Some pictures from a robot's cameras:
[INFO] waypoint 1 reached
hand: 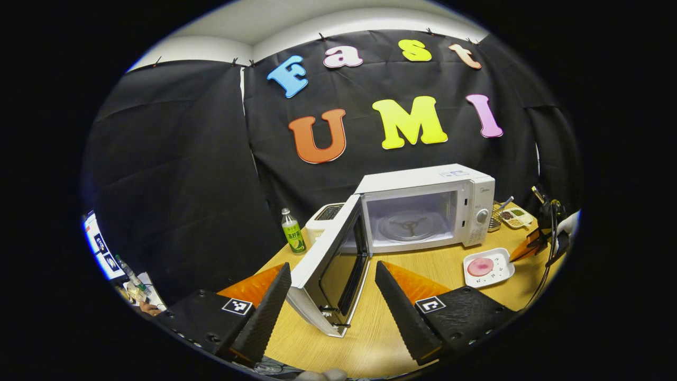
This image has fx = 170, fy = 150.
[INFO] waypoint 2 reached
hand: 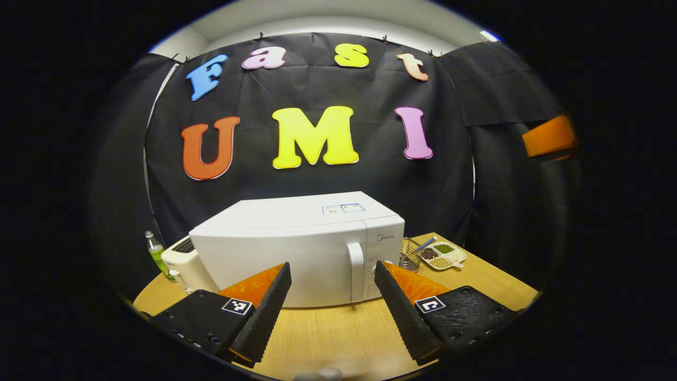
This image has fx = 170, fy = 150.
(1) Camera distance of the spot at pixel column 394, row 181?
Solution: Approximately 714 millimetres.
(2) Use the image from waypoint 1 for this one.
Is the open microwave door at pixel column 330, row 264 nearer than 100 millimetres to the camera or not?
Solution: No.
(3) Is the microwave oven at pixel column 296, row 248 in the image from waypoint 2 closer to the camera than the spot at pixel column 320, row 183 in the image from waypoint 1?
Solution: Yes.
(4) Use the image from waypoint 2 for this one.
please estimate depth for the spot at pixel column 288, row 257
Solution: Approximately 245 millimetres.
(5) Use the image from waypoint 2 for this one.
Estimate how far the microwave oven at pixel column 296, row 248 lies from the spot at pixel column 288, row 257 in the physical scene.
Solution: Approximately 23 millimetres.
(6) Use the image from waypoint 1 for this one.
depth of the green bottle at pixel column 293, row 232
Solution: Approximately 548 millimetres.
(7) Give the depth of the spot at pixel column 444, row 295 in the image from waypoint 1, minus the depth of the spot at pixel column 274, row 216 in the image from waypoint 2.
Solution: -241 millimetres.
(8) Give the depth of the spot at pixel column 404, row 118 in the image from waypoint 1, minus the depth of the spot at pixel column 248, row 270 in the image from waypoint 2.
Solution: 475 millimetres.
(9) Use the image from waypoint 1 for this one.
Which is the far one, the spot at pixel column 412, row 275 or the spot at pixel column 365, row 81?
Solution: The spot at pixel column 365, row 81.
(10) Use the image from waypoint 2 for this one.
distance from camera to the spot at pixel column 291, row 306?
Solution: Approximately 280 millimetres.
